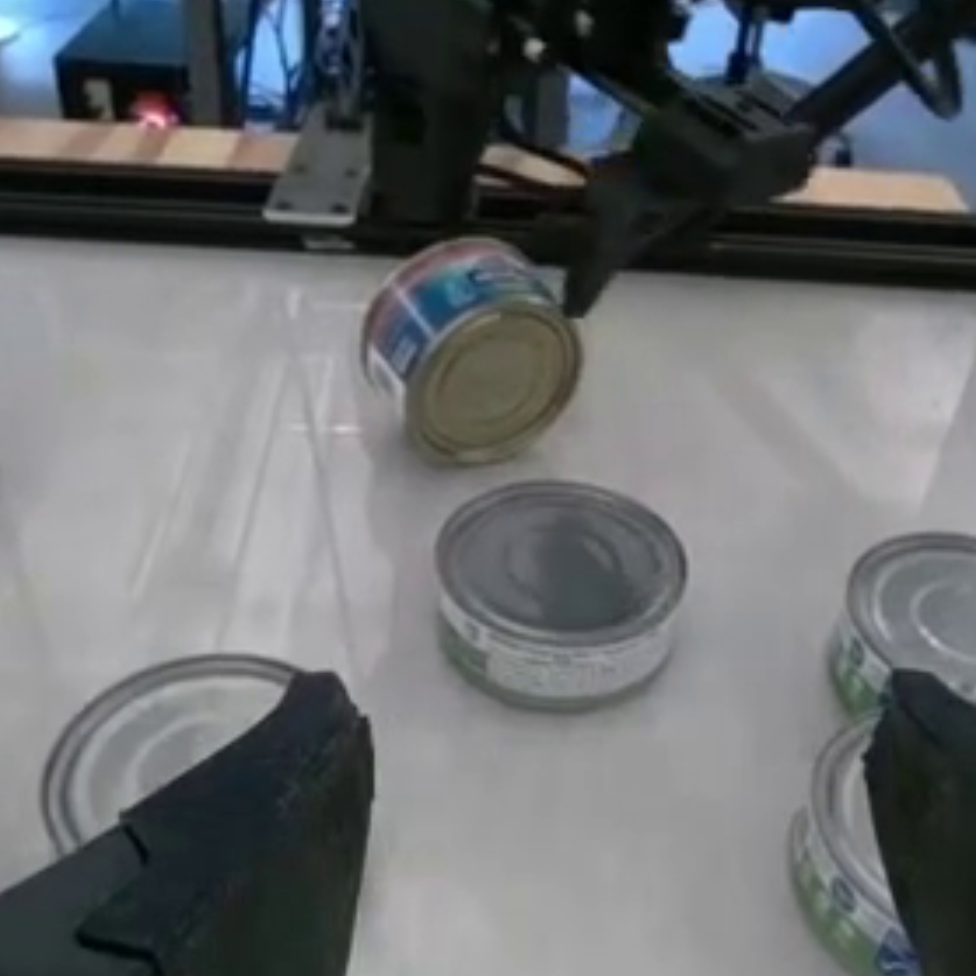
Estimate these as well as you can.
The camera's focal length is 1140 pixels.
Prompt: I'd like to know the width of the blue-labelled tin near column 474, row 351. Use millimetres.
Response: It's about 72 mm across.

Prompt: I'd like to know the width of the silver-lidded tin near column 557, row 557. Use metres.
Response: About 0.079 m, judging by the image.

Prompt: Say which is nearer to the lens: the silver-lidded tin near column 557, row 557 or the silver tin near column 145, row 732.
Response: The silver tin is nearer the lens.

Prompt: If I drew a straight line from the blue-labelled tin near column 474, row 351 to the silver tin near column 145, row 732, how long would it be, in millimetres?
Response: Close to 198 mm.

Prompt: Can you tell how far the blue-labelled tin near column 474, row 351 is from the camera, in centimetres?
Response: Roughly 44.1 cm from the viewpoint.

